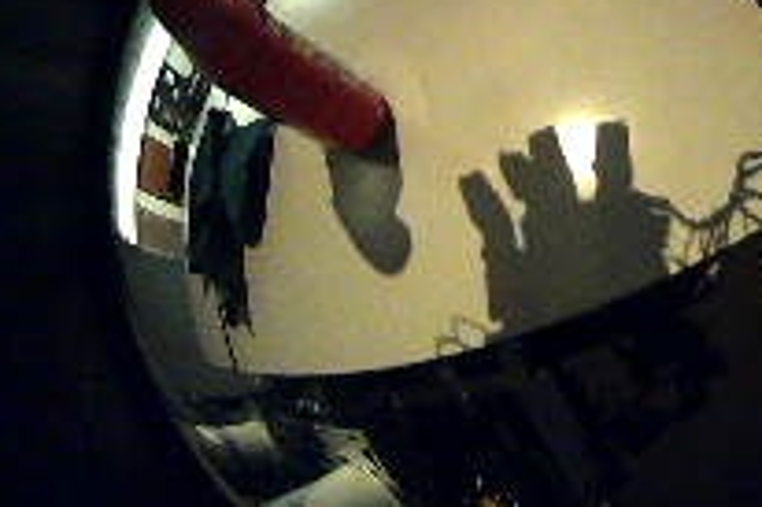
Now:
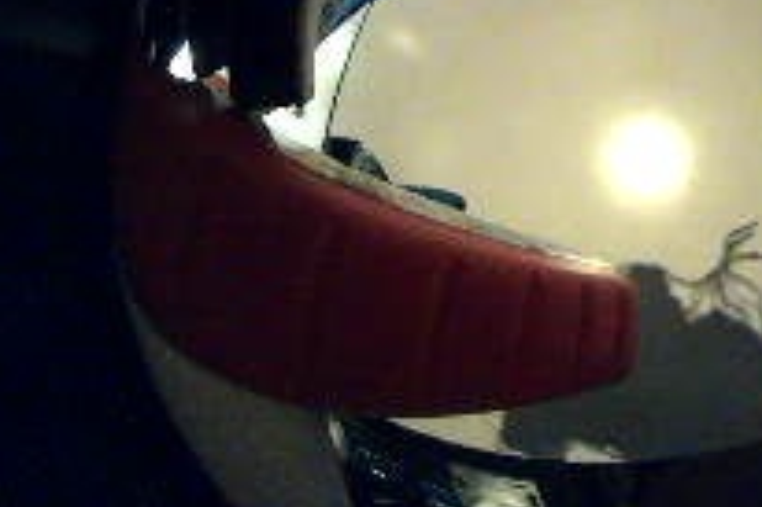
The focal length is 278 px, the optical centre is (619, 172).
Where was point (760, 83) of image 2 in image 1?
out of view
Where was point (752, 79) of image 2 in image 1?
out of view
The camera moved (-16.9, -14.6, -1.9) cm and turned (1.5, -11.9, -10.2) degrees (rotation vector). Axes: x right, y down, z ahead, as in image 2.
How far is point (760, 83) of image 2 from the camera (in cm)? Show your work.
Same point in image 1: out of view, so can't triangulate
Depth ≈ 25.3 cm
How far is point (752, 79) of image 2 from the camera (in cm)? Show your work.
Same point in image 1: out of view, so can't triangulate
Depth ≈ 25.6 cm
